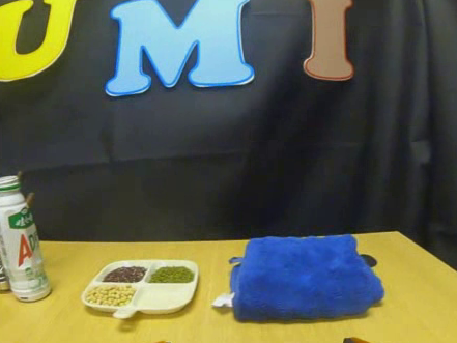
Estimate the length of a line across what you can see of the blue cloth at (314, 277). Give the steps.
Actual size ≈ 18.4 cm
Edges: (230, 280), (376, 276)
Size in the image = √((376 - 230)² + (280 - 276)²) = 146 px
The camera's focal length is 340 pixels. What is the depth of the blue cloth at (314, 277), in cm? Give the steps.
Depth = focal length × actual size / size in the image = 340 × 18.4 / 146 = 42.8 cm
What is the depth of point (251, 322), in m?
0.403
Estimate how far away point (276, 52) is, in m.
0.712
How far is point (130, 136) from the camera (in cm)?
72.7
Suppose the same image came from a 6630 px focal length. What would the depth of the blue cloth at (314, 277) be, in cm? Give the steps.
Depth = focal length × actual size / size in the image = 6630 × 18.4 / 146 = 835.6 cm
